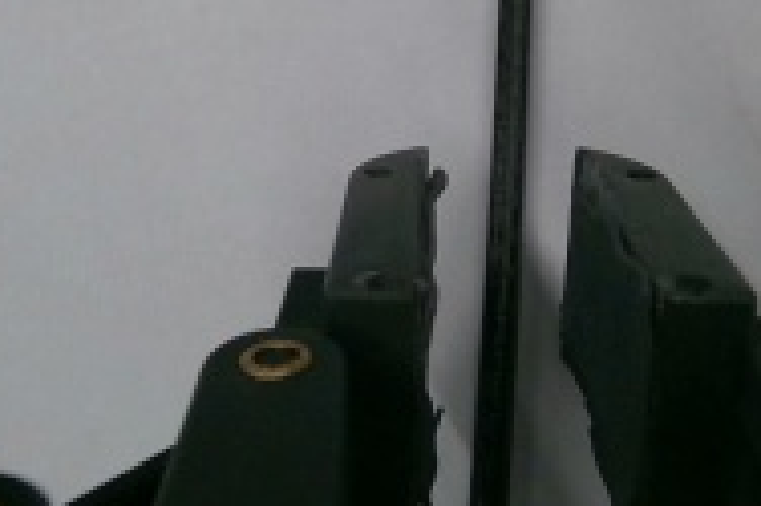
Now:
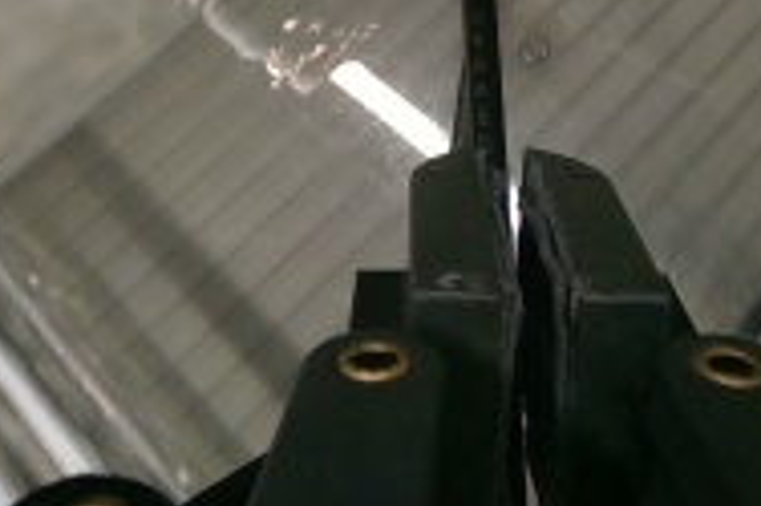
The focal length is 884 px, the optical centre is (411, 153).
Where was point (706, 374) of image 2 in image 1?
on the gripper
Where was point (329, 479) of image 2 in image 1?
on the gripper
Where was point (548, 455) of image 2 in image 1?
on the gripper
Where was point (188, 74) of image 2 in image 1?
out of view
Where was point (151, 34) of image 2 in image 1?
out of view
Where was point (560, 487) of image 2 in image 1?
on the gripper
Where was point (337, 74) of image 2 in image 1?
out of view
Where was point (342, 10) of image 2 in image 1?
out of view
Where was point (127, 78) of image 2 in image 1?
out of view
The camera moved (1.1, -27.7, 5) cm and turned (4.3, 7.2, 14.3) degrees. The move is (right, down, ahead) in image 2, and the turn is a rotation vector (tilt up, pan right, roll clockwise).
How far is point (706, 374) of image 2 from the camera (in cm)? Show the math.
Same point in image 1: it moves with the camera, so can't triangulate
Depth ≈ 6.8 cm
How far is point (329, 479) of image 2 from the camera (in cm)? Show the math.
Same point in image 1: it moves with the camera, so can't triangulate
Depth ≈ 5.7 cm
